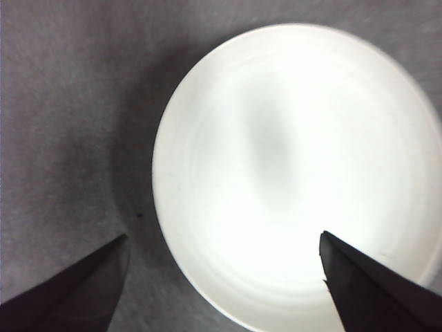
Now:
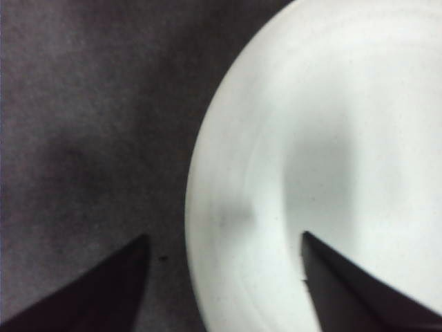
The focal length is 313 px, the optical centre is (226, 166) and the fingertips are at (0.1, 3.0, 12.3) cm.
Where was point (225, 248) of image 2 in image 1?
[182, 204]
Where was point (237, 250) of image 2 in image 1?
[191, 205]
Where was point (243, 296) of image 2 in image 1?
[195, 235]
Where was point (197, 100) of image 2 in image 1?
[159, 110]
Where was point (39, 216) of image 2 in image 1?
[53, 189]
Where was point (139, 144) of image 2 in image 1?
[121, 139]
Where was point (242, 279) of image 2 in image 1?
[194, 224]
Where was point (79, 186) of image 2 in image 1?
[81, 168]
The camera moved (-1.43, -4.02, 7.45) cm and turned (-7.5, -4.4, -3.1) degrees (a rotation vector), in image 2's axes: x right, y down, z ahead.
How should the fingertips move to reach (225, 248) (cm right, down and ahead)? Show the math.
Same point in image 1: (182, 204)
Lens distortion: small
Corrected for the turn = (182, 204) rotated by (7.5, 4.4, 3.1) degrees = (206, 161)
Disparity in y = 161 − 248 = -87 px
Pixels from centre = 161 − 166 = -5 px
Depth = (focal length × move down − pixels from centre × move ahead) / disparity = (313 × (-4.02) − (-5) × 7.45) / (-87) = (-1258.26 − (-37.25)) / (-87) = -1221.01 / (-87) = 14.0 cm
Right of the camera = (x − centre x) × depth / focal length = (225 − 226) × 14.0 / 313 = 0.0 cm
Down from the camera = (y − centre y) × depth / focal length = (248 − 166) × 14.0 / 313 = 3.7 cm
From the fingertips = (right, down, depth) − fingertips = (0.0, 3.7, 14.0) − (0.1, 3.0, 12.3) = (-0.1, 0.7, 1.7) cm
Between the fingers? maybe
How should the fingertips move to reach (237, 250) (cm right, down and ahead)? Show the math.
Same point in image 1: (191, 205)
Lens distortion: small
Corrected for the turn = (191, 205) rotated by (7.5, 4.4, 3.1) degrees = (214, 162)
Disparity in y = 162 − 250 = -88 px
Pixels from centre = 162 − 166 = -4 px
Depth = (focal length × move down − pixels from centre × move ahead) / disparity = (313 × (-4.02) − (-4) × 7.45) / (-88) = (-1258.26 − (-29.8)) / (-88) = -1228.46 / (-88) = 14.0 cm
Right of the camera = (x − centre x) × depth / focal length = (237 − 226) × 14.0 / 313 = 0.5 cm
Down from the camera = (y − centre y) × depth / focal length = (250 − 166) × 14.0 / 313 = 3.8 cm
From the fingertips = (right, down, depth) − fingertips = (0.5, 3.8, 14.0) − (0.1, 3.0, 12.3) = (0.4, 0.8, 1.7) cm
Between the fingers? maybe
